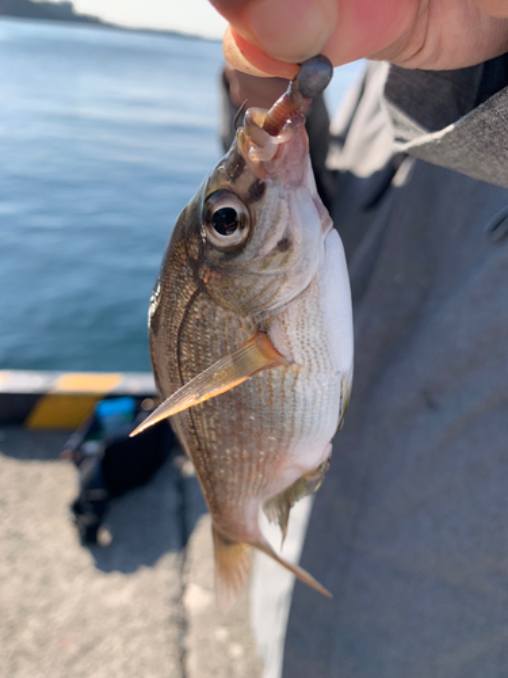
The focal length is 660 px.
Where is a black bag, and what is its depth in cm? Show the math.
Pixel: (114, 457)
Edges: (77, 529), (145, 399)
Span in the image = √((145 − 77)² + (529 − 399)²) = 147 px
Actual span ≈ 30.0 cm
Distance from the camera = focal length × actual span ÷ span in the image = 660 × 30.0 ÷ 147 = 134.7 cm
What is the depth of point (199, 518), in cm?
135.3
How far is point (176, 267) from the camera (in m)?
0.564
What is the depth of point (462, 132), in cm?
50.2
